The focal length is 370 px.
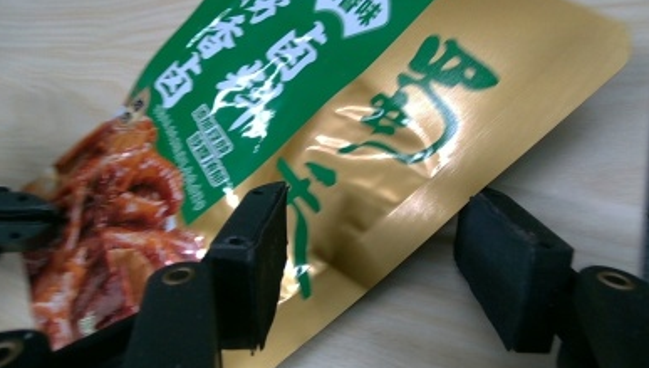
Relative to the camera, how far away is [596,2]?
0.352 feet

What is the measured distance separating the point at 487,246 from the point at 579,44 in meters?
0.061

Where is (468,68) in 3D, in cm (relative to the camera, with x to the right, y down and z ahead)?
(4.3, -3.4, 10.6)

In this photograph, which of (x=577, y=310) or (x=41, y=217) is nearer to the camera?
(x=577, y=310)

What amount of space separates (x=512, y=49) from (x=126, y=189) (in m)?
0.152

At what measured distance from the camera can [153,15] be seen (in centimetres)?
20.5

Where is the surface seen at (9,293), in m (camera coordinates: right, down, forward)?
(-0.158, 0.055, 0.187)

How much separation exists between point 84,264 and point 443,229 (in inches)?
5.62

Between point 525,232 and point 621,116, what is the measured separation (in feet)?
0.195

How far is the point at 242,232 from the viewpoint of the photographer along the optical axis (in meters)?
0.075

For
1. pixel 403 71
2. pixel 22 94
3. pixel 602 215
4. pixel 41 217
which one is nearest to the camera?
pixel 602 215

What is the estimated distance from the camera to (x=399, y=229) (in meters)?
0.106

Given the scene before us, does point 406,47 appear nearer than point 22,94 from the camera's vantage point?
Yes

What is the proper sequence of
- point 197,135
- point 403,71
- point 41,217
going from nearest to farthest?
point 403,71 < point 197,135 < point 41,217

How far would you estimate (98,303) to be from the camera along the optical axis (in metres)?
0.143

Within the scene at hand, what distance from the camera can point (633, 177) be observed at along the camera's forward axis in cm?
9.2

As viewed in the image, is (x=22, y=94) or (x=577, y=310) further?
(x=22, y=94)

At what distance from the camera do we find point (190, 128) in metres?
0.150

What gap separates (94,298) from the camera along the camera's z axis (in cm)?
14.4

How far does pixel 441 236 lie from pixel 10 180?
0.246m

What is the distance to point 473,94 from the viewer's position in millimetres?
103

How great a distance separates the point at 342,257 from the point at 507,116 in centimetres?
6.2

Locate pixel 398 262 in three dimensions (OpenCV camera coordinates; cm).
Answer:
(2.1, 2.3, 10.4)
